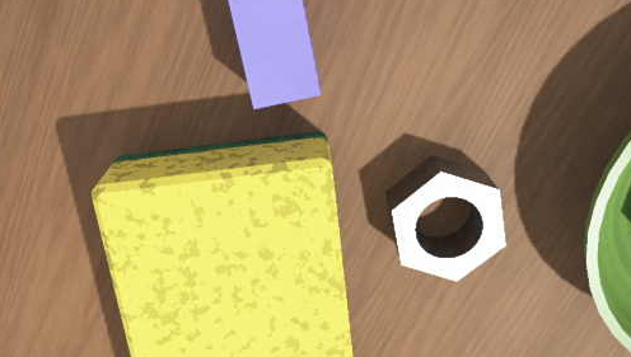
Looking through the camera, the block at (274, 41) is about 0.198 metres away.
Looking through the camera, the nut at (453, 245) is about 0.236 metres away.
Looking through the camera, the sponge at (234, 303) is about 0.216 metres away.
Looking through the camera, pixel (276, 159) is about 0.207 metres away.
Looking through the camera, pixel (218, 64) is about 0.223 metres away.
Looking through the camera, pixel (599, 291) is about 0.220 metres away.
